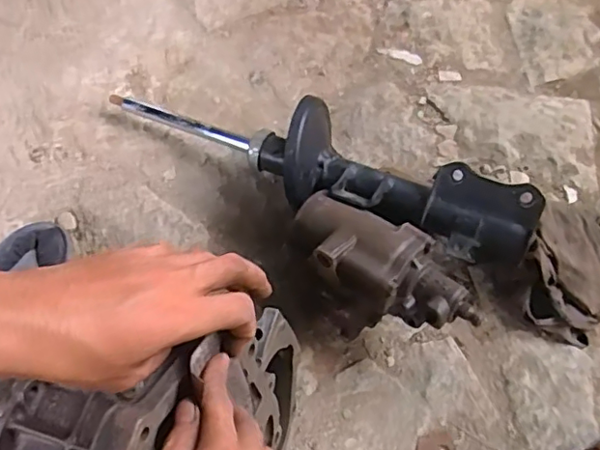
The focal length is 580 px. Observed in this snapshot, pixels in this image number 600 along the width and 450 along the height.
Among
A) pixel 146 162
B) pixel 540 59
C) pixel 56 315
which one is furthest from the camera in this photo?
pixel 540 59

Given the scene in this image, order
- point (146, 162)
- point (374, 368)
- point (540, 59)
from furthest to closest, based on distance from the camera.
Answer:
point (540, 59) > point (146, 162) > point (374, 368)

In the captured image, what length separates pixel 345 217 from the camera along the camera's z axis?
67.4 cm

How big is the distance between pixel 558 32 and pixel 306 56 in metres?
0.43

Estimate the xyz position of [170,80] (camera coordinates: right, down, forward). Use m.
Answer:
(-0.208, -0.232, 0.930)

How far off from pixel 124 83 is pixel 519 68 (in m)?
0.65

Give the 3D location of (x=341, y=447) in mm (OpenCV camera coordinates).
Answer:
(49, 263, 682)

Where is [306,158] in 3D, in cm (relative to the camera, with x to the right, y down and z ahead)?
(0.8, -8.3, 72.2)

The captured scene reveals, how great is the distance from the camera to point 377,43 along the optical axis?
3.215 feet

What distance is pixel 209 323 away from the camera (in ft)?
1.03

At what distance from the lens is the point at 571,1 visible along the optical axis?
3.412 feet

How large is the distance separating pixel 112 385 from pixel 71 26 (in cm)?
85.7

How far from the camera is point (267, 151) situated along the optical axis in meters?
0.78

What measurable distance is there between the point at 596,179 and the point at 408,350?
0.40 metres

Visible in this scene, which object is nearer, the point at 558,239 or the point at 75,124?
the point at 558,239

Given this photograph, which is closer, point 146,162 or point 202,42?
point 146,162

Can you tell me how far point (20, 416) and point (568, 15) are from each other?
1.03 metres

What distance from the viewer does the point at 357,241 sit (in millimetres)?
655

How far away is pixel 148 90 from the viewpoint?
0.92m

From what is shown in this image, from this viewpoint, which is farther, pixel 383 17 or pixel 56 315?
pixel 383 17

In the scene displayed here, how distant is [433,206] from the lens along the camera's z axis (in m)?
0.70

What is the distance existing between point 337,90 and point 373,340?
42.4 cm

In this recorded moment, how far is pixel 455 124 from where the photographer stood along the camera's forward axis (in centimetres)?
89.7
